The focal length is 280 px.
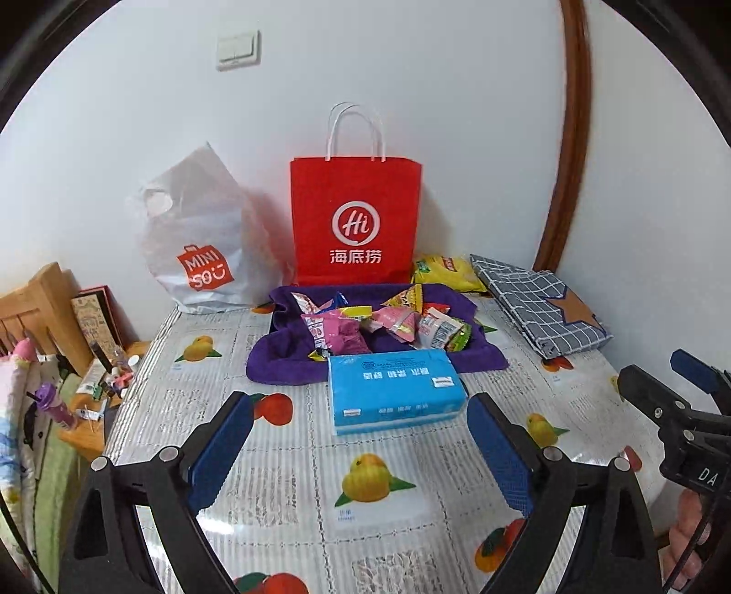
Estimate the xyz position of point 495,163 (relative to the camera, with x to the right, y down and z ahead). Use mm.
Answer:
(320, -363, 534)

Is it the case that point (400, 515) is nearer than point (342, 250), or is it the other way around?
point (400, 515)

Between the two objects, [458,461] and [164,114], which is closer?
[458,461]

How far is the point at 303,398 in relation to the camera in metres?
0.36

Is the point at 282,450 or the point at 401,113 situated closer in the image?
the point at 282,450

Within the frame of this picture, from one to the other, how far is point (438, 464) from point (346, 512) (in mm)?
118

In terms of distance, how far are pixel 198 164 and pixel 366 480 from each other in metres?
0.48

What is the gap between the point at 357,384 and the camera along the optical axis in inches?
12.02

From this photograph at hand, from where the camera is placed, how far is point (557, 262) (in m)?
0.66

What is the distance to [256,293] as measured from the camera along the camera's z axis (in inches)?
19.75

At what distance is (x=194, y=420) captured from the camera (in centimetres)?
30.8

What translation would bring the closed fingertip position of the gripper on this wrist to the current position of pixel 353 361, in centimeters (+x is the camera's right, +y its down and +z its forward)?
(-0.7, 1.7, 20.4)

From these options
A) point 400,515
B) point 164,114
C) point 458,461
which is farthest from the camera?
point 164,114

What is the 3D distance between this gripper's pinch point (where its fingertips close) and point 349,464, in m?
0.20

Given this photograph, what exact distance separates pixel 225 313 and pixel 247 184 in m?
0.27

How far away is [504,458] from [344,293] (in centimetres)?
47.4

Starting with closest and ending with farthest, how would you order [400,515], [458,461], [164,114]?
1. [400,515]
2. [458,461]
3. [164,114]

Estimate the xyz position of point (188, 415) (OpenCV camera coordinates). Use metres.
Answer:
(-0.233, 0.133, 0.312)

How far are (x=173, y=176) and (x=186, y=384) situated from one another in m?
0.31

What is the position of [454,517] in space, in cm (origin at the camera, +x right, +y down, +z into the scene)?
(9.6, 20.4, 22.2)

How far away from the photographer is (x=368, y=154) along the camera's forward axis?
0.50m

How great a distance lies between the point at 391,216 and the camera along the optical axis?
1.566 ft

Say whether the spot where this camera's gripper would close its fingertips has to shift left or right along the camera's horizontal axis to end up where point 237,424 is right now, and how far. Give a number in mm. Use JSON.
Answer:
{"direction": "left", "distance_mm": 45}

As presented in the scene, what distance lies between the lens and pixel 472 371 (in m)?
0.40

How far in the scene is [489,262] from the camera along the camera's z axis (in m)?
0.67

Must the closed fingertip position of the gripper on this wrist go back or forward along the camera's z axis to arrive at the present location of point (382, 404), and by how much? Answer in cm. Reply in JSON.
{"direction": "forward", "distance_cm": 15.8}

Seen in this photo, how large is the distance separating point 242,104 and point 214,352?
466mm
